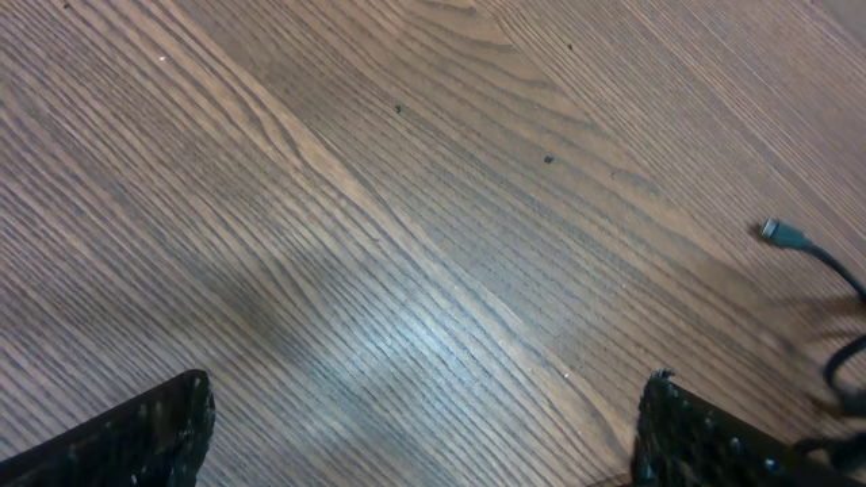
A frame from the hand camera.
- Current distance from fingertips to the small plug at pixel 782,236? Tell me briefly.
- Close to 28.4 cm.
